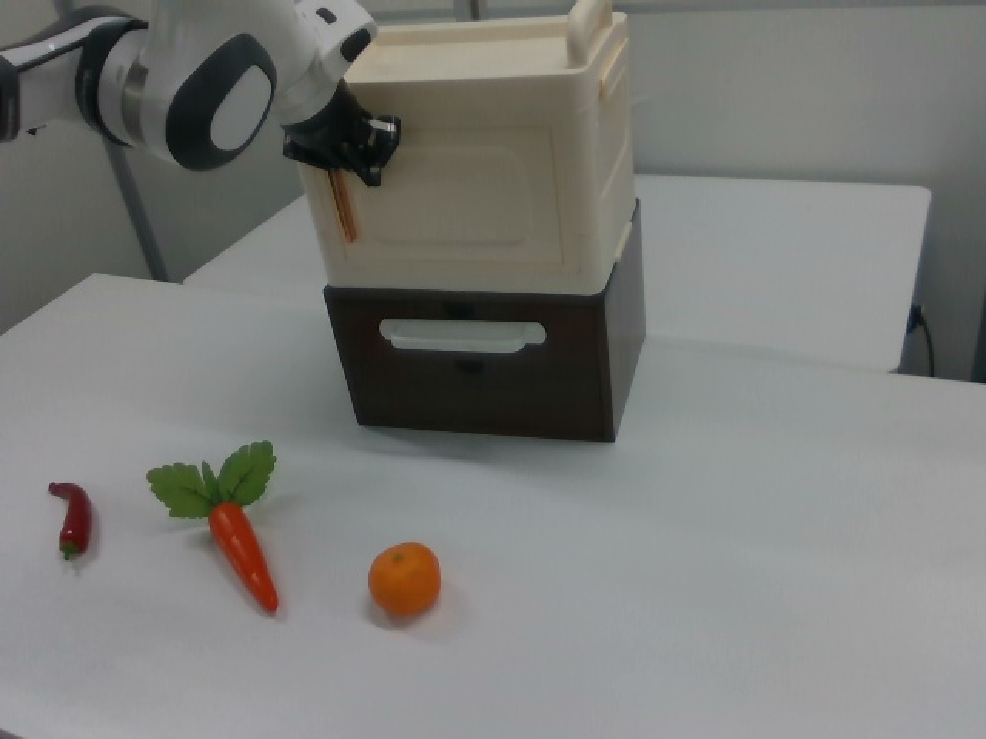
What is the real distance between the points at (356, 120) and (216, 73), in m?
0.20
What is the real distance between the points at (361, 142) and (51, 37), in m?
0.29
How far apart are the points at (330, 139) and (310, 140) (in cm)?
1.9
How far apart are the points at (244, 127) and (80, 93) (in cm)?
13.1
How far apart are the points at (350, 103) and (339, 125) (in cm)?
2.4
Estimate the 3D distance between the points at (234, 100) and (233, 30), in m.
0.05
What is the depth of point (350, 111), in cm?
88.4
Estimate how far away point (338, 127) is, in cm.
87.9
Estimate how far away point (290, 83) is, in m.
0.80
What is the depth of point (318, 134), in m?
0.88
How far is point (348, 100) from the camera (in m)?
0.88
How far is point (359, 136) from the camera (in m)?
0.92
